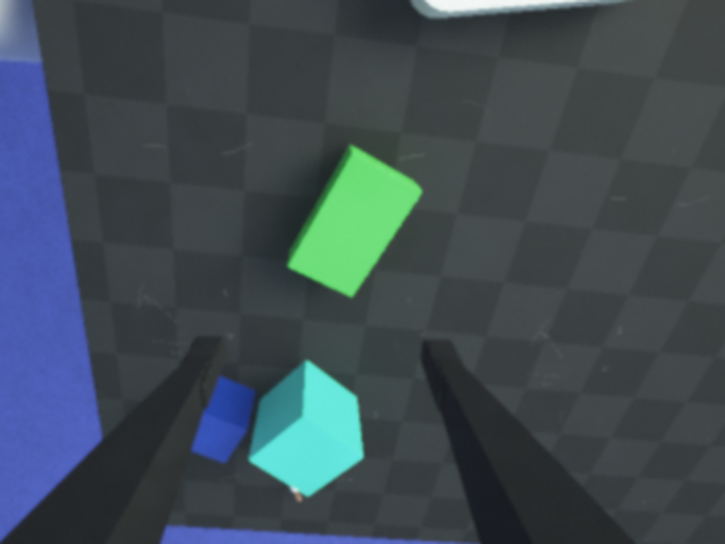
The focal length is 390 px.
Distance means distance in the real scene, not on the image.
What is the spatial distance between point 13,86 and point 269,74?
42.41 inches

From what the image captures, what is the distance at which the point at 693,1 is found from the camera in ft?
0.706

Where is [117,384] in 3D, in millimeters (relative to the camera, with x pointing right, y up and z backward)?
(-192, -86, -292)

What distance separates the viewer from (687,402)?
0.353m

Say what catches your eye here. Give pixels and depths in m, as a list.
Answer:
- block (353,223): 0.225 m
- cube (225,420): 0.269 m

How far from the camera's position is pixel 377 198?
220 millimetres

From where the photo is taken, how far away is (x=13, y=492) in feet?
4.800

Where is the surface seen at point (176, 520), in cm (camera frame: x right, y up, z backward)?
(-18.0, -23.5, -37.1)

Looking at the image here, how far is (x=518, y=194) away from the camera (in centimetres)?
25.5

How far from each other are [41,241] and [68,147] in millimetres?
1101

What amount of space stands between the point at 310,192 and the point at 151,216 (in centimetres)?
10.3

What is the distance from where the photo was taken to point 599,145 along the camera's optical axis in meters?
0.246

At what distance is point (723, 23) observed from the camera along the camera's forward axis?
22.2cm

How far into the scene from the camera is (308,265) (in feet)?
0.771
